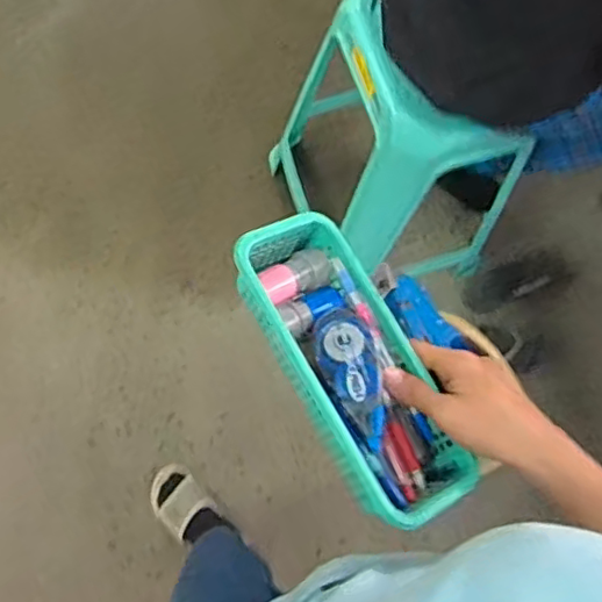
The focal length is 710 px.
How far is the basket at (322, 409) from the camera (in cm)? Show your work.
Opposite edges: (258, 227), (440, 515)
Physical size: about 24.1 cm
Size in the image = sqrt((440 - 258)^2 + (515 - 227)^2) = 341 px
Depth = focal length * physical size / size in the image = 710 * 24.1 / 341 = 50.2 cm
